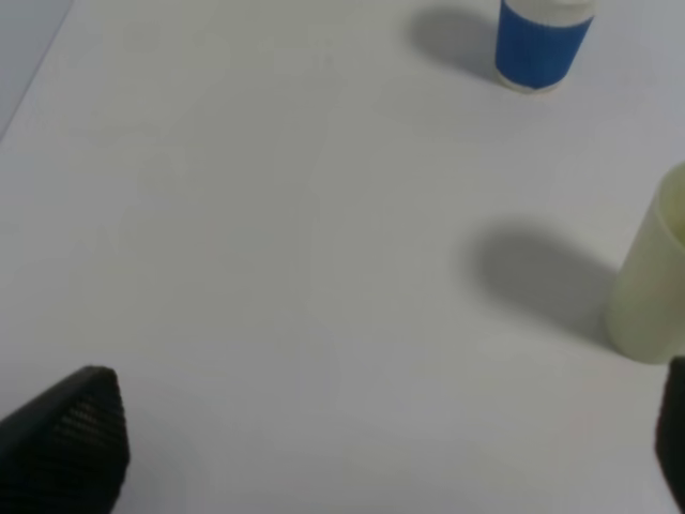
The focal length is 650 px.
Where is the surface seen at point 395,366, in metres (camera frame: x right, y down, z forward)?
(0.029, 0.061, 0.349)

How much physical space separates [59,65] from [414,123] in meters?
0.286

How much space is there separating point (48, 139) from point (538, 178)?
0.342 meters

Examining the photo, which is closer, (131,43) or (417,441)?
(417,441)

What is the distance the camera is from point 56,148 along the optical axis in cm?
46.0

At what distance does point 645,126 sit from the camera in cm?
46.6

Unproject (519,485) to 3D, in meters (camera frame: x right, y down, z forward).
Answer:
(0.084, 0.109, 0.309)

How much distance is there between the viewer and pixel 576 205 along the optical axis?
16.60 inches

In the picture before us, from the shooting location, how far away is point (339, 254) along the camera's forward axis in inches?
15.67

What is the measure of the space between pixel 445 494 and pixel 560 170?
23.7cm

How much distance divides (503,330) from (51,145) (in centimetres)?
33.2

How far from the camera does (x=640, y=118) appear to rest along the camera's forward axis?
1.548 feet

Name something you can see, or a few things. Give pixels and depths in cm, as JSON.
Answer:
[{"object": "blue-and-white cup", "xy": [541, 43], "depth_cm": 44.2}, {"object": "yellow-green cup", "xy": [652, 289], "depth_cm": 30.6}]

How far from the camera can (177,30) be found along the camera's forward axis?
1.804 ft

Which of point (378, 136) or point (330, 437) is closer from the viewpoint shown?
point (330, 437)

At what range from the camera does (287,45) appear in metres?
0.535

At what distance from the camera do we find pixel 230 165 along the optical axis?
448 millimetres
